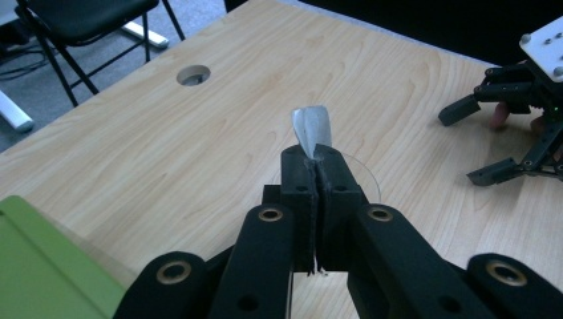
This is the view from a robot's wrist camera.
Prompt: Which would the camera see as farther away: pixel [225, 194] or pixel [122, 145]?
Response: Pixel [122, 145]

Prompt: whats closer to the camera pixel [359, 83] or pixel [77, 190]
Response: Pixel [77, 190]

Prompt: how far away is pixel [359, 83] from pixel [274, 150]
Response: 16.4 cm

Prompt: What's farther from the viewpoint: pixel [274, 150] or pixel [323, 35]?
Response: Pixel [323, 35]

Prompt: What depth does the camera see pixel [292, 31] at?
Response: 48.2 cm

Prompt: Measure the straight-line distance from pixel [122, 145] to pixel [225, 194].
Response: 15.1 cm

